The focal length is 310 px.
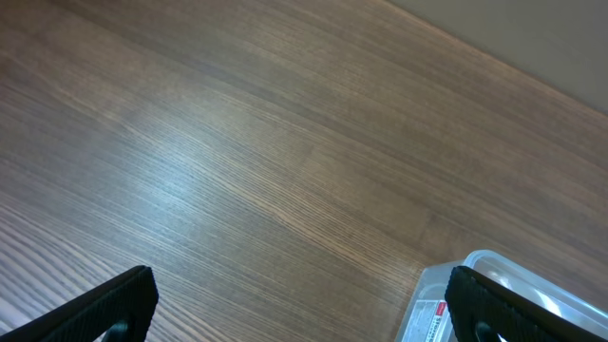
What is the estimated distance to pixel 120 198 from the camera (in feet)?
1.073

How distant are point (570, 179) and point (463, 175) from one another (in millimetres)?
159

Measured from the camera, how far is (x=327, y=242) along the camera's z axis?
0.341 metres

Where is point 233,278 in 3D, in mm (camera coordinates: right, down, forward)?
(-74, 110, 316)

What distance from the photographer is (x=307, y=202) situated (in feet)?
1.158

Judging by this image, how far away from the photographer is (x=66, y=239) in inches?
12.08

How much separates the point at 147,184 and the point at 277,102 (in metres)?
0.180

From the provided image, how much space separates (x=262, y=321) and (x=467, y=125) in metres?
0.357

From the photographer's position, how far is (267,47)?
416mm

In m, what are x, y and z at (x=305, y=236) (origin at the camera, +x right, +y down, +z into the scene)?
(0.000, 0.071, 0.340)

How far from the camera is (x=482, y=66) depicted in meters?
0.457

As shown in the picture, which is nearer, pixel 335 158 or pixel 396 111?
pixel 335 158

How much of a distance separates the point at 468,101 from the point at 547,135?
0.122 meters

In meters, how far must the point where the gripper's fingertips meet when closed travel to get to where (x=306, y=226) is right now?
0.250

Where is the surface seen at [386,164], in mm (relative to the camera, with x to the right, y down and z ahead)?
(100, -9, 383)

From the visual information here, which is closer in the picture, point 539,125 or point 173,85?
point 173,85

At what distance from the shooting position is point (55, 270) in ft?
0.974

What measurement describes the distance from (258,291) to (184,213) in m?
0.114

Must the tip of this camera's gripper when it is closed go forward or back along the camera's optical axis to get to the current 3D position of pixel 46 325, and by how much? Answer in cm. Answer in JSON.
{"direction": "back", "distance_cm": 3.6}

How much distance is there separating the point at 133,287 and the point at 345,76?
385 mm

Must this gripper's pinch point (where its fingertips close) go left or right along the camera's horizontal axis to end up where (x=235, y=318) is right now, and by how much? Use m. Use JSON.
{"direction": "left", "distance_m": 0.069}

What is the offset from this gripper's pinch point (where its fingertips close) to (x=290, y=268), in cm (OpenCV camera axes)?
(-1.5, 6.9, 23.2)

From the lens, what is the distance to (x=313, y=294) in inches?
12.66

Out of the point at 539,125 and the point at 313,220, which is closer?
the point at 313,220

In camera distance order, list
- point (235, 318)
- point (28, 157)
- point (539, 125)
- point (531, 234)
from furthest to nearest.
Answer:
point (539, 125) > point (531, 234) > point (28, 157) > point (235, 318)

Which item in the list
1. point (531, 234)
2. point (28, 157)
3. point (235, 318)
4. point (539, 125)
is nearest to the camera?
point (235, 318)

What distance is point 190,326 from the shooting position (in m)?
0.297
